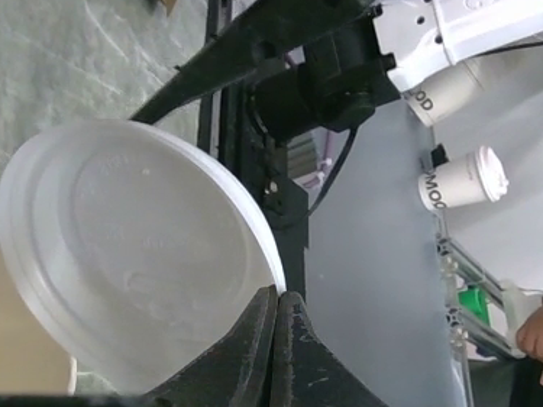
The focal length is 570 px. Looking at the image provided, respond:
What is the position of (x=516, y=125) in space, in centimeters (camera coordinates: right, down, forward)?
(53.9, -17.2, 122.8)

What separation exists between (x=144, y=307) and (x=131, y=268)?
1.4cm

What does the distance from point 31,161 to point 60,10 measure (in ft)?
0.945

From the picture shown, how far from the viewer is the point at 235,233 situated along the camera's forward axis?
0.158m

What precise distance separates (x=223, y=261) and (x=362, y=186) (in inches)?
23.20

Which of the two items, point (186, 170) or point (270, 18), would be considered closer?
point (186, 170)

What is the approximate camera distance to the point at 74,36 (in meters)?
0.411

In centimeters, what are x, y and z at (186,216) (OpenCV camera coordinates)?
(-2.4, 0.4, 16.2)

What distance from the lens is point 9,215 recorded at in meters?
0.168

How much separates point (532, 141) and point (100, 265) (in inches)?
51.29

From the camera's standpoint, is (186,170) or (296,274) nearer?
(186,170)

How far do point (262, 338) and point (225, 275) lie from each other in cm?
6.3

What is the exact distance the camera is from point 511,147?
4.311ft

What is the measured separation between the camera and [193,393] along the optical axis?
0.080 meters

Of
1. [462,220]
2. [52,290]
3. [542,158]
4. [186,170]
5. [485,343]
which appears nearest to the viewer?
[186,170]

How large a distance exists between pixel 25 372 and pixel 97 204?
0.086m

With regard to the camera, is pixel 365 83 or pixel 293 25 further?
pixel 365 83

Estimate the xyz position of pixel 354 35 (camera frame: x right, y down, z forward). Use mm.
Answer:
(69, -139, 478)

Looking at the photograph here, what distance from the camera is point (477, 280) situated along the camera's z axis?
99.1cm

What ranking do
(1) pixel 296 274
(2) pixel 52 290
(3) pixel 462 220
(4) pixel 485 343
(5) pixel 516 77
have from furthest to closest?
(3) pixel 462 220, (5) pixel 516 77, (4) pixel 485 343, (1) pixel 296 274, (2) pixel 52 290

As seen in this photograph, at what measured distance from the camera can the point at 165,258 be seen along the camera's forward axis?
173mm

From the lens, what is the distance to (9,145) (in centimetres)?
34.2

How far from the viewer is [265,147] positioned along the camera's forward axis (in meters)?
0.548
